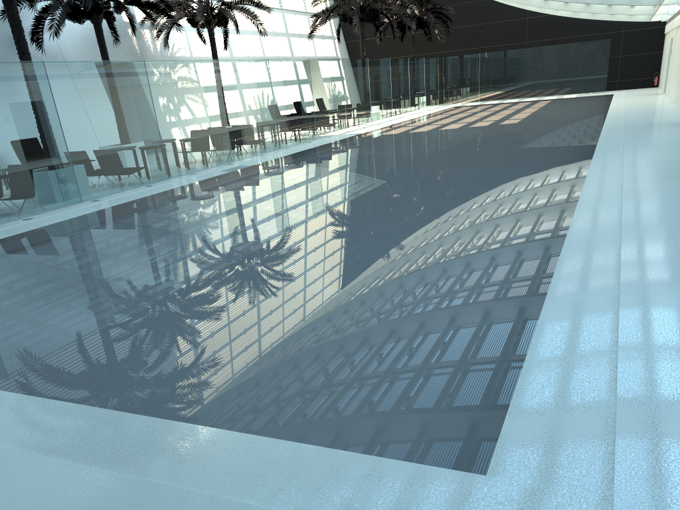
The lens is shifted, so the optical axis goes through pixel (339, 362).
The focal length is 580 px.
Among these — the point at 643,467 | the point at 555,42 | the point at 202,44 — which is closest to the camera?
the point at 643,467

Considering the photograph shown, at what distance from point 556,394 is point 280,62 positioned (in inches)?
720

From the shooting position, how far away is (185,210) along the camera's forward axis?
1041cm

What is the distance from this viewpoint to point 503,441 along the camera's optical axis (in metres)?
3.06

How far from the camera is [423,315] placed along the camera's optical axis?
4779 mm

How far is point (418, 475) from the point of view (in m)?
2.86

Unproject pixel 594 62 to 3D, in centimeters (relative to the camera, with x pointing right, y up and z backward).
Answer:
(1409, 1659, -3202)

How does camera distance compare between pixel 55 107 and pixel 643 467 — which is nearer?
pixel 643 467

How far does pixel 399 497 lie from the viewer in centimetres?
271

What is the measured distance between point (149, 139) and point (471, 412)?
506 inches

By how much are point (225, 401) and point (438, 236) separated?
168 inches

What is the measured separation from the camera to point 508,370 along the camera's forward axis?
12.4 ft

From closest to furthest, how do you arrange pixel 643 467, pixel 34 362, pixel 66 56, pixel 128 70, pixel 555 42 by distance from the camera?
pixel 643 467 → pixel 34 362 → pixel 128 70 → pixel 66 56 → pixel 555 42

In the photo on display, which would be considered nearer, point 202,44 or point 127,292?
point 127,292

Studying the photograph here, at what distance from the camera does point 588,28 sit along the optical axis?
107ft

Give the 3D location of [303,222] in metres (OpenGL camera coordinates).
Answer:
(-0.53, 2.08, -8.56)

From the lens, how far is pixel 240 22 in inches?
1099

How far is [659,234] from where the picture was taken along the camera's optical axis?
6123 mm

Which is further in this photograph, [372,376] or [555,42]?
[555,42]

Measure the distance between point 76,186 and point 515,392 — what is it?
11314 millimetres

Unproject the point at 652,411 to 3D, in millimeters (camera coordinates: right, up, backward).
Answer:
(1681, -262, -3115)

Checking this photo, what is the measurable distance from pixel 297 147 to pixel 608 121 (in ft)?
32.1

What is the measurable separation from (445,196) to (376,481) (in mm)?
7470
